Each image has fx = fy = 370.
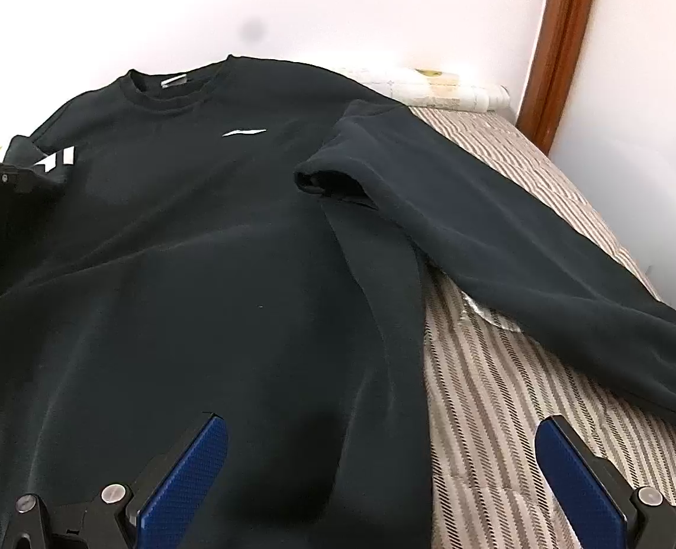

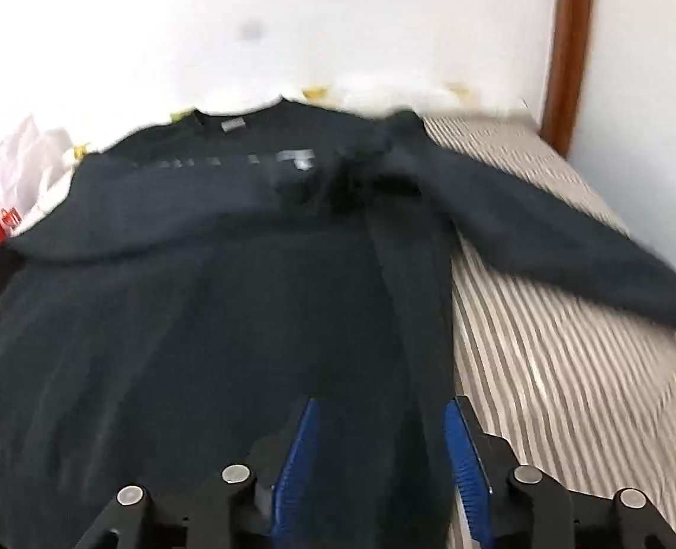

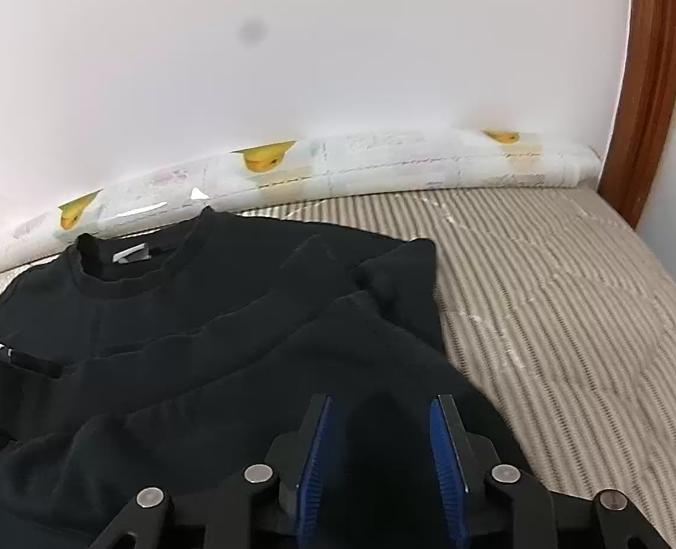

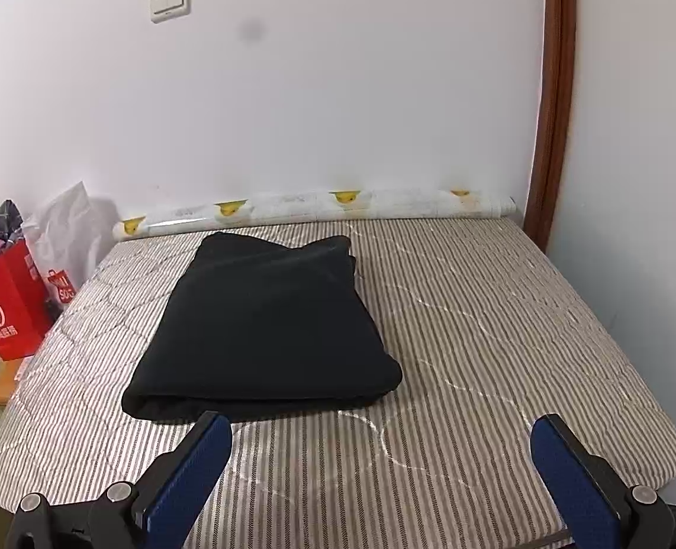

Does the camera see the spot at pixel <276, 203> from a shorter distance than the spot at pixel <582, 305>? no
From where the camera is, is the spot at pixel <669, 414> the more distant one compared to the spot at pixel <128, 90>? no
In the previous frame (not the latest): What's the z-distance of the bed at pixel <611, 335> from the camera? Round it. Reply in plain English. Looks like 8in.
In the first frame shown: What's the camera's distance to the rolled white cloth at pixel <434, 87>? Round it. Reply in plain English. Its depth is about 18in.
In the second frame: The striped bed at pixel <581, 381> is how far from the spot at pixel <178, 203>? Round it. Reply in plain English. Around 16in, point to point.
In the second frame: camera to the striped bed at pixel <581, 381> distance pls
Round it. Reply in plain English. 7in or so.
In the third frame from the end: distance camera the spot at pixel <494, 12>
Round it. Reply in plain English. I'd estimate 21in.
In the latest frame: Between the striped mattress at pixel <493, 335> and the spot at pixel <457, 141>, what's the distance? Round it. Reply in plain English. 20in
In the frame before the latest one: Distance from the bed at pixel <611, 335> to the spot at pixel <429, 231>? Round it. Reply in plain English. Around 7in, point to point.
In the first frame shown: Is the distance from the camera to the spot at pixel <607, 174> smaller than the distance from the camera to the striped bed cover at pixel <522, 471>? no
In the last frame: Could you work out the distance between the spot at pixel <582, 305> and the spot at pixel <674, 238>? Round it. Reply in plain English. 8in or so.
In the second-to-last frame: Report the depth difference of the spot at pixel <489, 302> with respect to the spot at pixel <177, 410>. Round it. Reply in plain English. by 3in
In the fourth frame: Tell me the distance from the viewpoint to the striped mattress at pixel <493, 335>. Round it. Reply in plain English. Its depth is about 18in.
